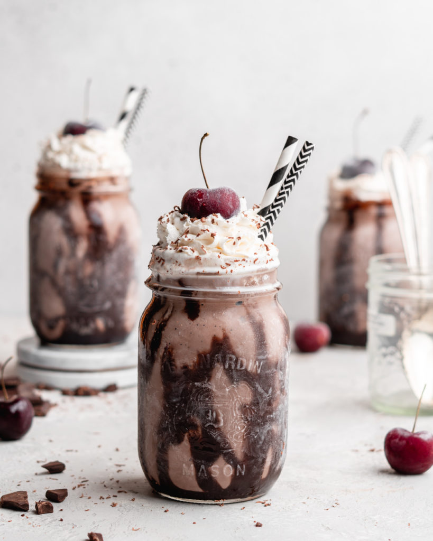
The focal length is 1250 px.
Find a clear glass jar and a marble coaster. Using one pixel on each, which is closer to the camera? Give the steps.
Clear glass jar: pixel (213, 386), depth ≈ 67.2 cm
Marble coaster: pixel (77, 364), depth ≈ 90.8 cm
Comparison: 67.2 < 90.8
Closer to the camera: clear glass jar
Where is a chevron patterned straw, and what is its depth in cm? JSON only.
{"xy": [286, 188], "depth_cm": 70.5}
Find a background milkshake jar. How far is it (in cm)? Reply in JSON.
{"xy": [83, 240], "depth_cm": 90.3}
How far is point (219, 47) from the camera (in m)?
1.221
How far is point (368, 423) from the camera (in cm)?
83.4
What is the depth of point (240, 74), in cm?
122.4
